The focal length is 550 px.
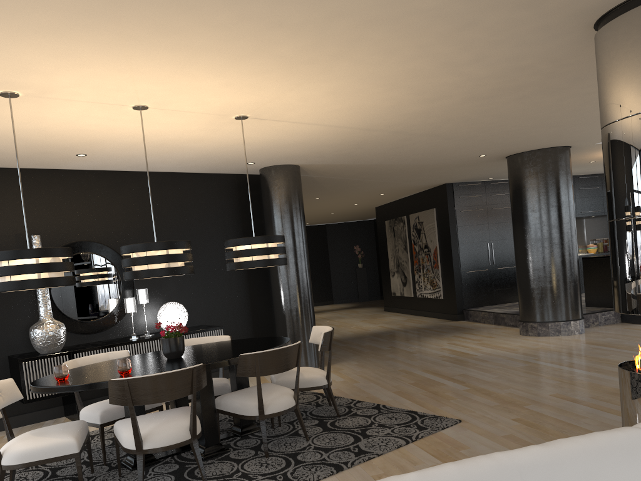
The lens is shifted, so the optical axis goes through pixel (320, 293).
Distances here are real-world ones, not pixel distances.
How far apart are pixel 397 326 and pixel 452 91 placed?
684 centimetres

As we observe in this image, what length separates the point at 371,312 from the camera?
14.5 meters

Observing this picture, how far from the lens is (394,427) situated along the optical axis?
4.48 metres

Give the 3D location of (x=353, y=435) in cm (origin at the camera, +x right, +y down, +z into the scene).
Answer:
(26, 113, 438)

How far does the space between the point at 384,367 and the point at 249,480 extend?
12.1ft

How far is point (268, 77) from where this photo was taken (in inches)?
154

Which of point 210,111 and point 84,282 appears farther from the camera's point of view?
point 84,282

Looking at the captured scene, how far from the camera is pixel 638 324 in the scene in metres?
8.45

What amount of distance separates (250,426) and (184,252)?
3070 millimetres

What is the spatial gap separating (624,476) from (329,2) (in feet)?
8.35

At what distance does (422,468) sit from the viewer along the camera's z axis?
362 centimetres

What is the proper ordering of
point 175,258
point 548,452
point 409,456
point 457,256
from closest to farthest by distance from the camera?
1. point 548,452
2. point 409,456
3. point 175,258
4. point 457,256

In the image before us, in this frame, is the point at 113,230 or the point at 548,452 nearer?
the point at 548,452

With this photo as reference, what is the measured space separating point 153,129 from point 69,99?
1.05m

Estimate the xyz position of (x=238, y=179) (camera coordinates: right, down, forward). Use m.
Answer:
(-1.12, -1.56, 7.56)

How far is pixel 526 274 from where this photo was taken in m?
8.29

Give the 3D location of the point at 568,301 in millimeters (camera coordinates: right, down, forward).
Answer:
(3606, 118, 8048)

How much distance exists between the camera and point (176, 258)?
163 inches

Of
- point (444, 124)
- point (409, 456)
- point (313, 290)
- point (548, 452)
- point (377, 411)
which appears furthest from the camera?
point (313, 290)

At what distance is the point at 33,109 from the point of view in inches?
160

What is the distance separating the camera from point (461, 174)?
9828mm

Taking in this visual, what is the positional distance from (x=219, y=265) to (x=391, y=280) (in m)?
7.21
